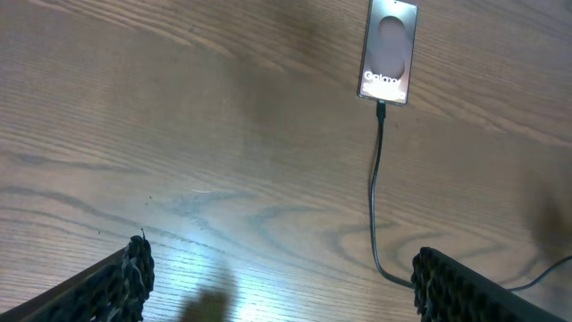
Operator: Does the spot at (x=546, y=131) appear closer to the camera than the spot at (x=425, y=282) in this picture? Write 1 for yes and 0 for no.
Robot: 0
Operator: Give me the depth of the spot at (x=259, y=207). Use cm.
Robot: About 39.8 centimeters
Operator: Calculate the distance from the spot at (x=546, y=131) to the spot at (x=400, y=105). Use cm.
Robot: About 26.9 centimeters
